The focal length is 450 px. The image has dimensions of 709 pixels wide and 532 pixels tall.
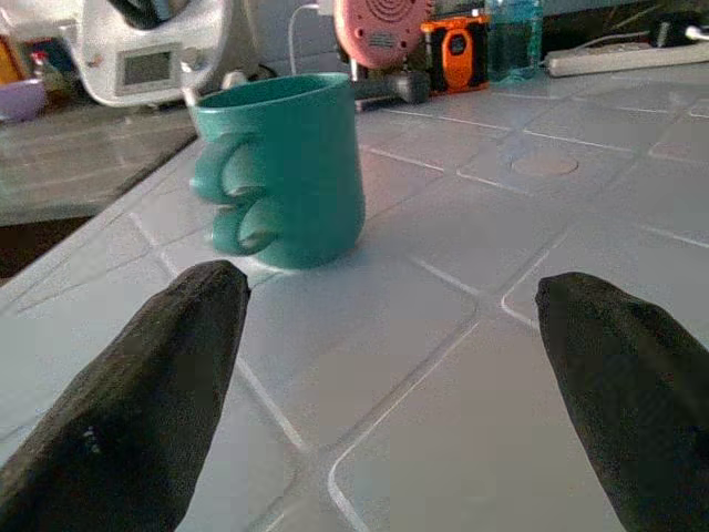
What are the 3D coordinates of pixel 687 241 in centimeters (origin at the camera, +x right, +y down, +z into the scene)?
(16.7, -0.9, 22.7)

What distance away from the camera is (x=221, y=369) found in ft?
0.283

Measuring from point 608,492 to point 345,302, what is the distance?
15.7cm

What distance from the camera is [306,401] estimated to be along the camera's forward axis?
0.172 m

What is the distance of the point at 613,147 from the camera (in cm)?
34.5

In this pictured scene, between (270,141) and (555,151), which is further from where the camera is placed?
(555,151)

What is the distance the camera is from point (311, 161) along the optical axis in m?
0.218

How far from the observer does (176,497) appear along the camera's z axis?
0.069 m

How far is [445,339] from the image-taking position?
0.629ft

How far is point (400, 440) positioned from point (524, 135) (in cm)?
33.0

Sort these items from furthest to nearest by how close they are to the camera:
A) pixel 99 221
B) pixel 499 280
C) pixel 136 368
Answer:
pixel 99 221 > pixel 499 280 > pixel 136 368

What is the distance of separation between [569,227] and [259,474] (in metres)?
0.207

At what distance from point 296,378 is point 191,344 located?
0.117 metres

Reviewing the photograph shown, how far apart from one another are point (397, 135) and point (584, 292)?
39.1 centimetres

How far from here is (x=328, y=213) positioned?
0.773 feet

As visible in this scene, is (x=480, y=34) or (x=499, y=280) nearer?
(x=499, y=280)

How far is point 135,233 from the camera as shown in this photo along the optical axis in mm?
338

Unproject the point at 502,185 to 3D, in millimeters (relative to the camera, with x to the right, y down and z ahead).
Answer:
(103, -52, 318)

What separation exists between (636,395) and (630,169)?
29.4 centimetres

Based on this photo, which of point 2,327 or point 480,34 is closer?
point 2,327

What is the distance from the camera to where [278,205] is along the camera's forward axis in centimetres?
22.2

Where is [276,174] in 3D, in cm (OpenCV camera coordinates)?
(-3.8, -4.0, 21.4)

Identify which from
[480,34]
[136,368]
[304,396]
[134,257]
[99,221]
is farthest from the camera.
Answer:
[480,34]
